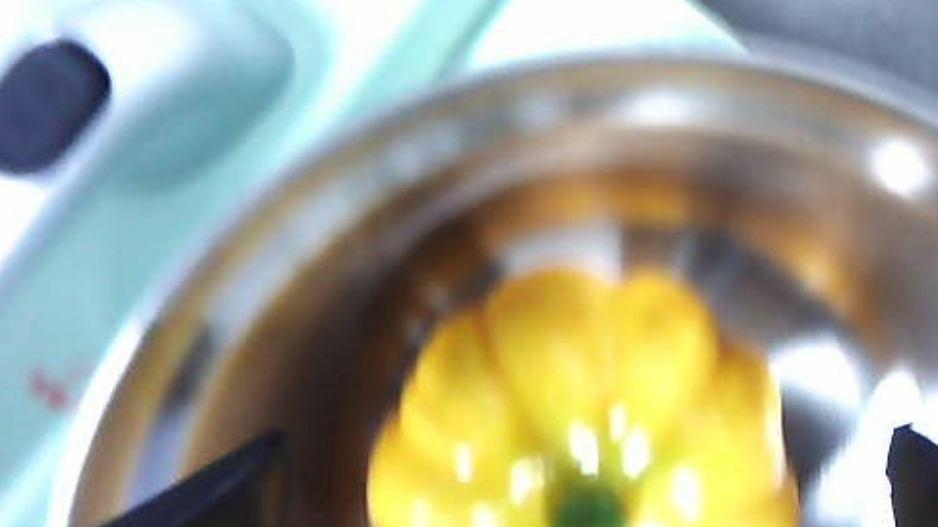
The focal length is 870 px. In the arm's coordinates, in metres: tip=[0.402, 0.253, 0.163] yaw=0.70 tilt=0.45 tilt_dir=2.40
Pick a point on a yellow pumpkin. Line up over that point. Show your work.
Yellow pumpkin: at (584, 483)
Spot straight below the gripper: (600, 437)
Gap right in the image ≈ -0.002 m
Gap up in the image ≈ -0.007 m
Image right, in the arm's axes = (cos(yaw), sin(yaw)) = (cos(0.70), sin(0.70)) = (0.765, 0.644)
Image up, in the arm's axes = (-sin(yaw), cos(yaw)) = (-0.644, 0.765)
Move = gap right * image right + gap up * image up = -0.002 * (0.765, 0.644) + (-0.007) * (-0.644, 0.765) = (0.003, -0.007) m
Target = tip + move = (0.402, 0.253) + (0.003, -0.007) = (0.405, 0.246) m
Length of the move = sqrt(0.003^2 + (-0.007)^2) = 0.008 m
Already lined up (within 0.02 m)? 0.008 < 0.02, so yes
